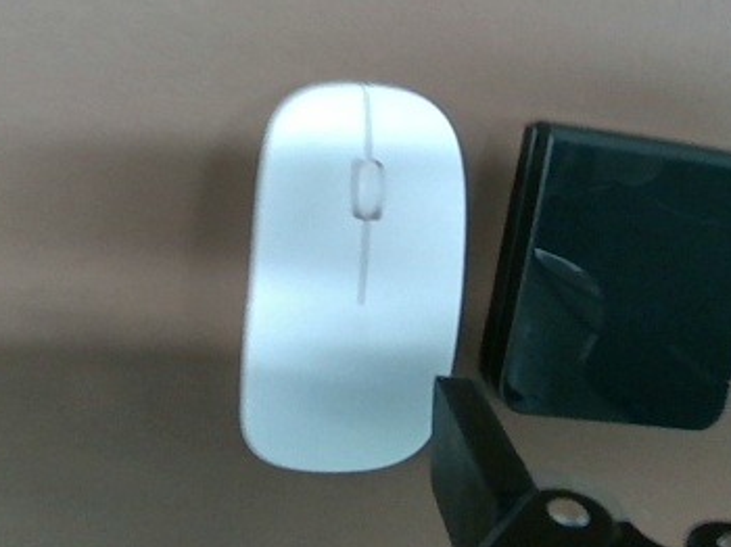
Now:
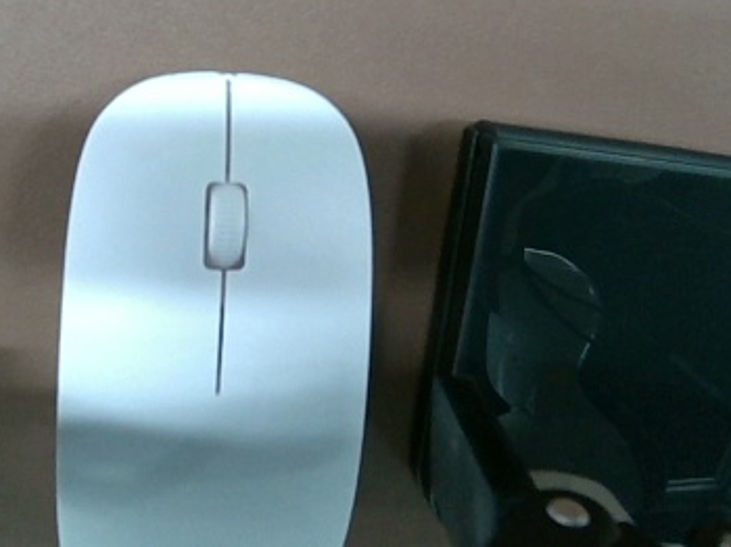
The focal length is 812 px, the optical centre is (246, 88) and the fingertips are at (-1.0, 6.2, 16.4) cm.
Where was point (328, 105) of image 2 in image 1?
[434, 108]
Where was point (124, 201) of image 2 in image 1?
[296, 176]
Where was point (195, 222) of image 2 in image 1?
[346, 188]
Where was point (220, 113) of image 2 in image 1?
[361, 112]
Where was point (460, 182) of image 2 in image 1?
[522, 170]
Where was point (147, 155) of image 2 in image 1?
[312, 142]
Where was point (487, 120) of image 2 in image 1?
[544, 120]
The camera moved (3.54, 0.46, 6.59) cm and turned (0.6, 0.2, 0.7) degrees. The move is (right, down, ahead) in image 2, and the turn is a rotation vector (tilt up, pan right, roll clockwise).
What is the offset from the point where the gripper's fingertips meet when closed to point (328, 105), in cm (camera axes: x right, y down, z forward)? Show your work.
In image 1: (434, 108)
Lens distortion: small
Corrected for the turn = (434, 108) rotated by (-0.6, -0.2, -0.7) degrees = (431, 114)
Parallax in x = 431 − 328 = 103 px
Pixels from centre = 431 − 246 = 185 px
Depth = (focal length × move right − pixels from centre × move ahead) ÷ parallax = (812 × 3.54 − 185 × 6.59) ÷ 103 = (2874.48 − 1219.15) ÷ 103 = 1655.33 ÷ 103 = 16.1 cm
Right of the camera = (x − centre x) × depth ÷ focal length = (328 − 246) × 16.1 ÷ 812 = 1.6 cm
Down from the camera = (y − centre y) × depth ÷ focal length = (105 − 88) × 16.1 ÷ 812 = 0.3 cm
Offset = (right, down, depth) − fingertips = (1.6, 0.3, 16.1) − (-1.0, 6.2, 16.4) = (2.6, -5.9, -0.3) cm
If I closed now, would that point be between the fingertips? no
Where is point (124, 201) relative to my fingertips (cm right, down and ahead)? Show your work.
In image 1: (296, 176)
Lens distortion: small
Corrected for the turn = (296, 176) rotated by (-0.6, -0.2, -0.7) degrees = (294, 184)
Parallax in x = 294 − 124 = 170 px
Pixels from centre = 294 − 246 = 48 px
Depth = (focal length × move right − pixels from centre × move ahead) ÷ parallax = (812 × 3.54 − 48 × 6.59) ÷ 170 = (2874.48 − 316.32) ÷ 170 = 2558.16 ÷ 170 = 15.0 cm
Right of the camera = (x − centre x) × depth ÷ focal length = (124 − 246) × 15.0 ÷ 812 = -2.3 cm
Down from the camera = (y − centre y) × depth ÷ focal length = (201 − 88) × 15.0 ÷ 812 = 2.1 cm
Offset = (right, down, depth) − fingertips = (-2.3, 2.1, 15.0) − (-1.0, 6.2, 16.4) = (-1.3, -4.1, -1.4) cm
If I closed now, would that point be between the fingertips? no
